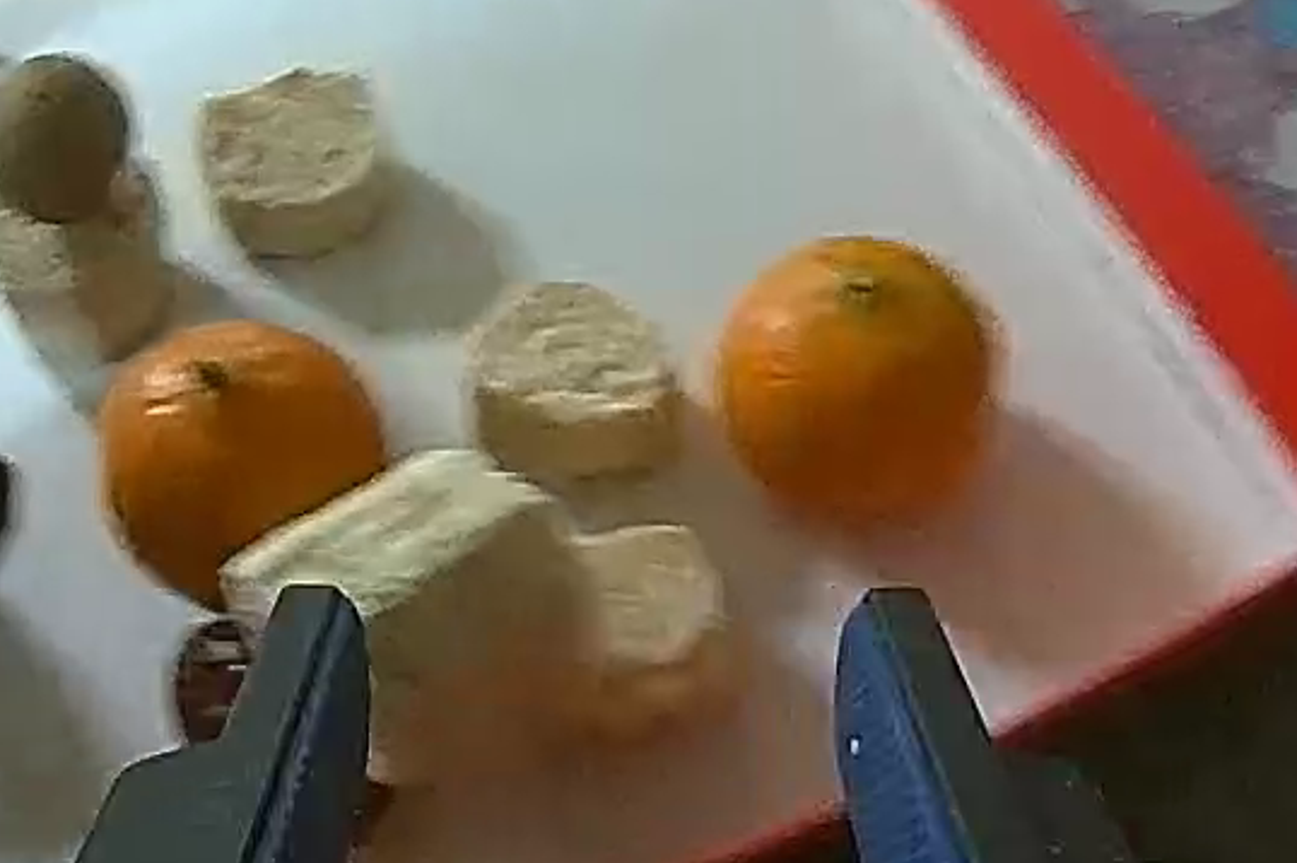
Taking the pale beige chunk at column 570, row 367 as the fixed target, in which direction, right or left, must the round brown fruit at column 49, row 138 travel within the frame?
right
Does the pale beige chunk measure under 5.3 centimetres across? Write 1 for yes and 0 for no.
1
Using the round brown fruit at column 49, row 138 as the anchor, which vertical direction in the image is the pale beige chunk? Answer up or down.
down
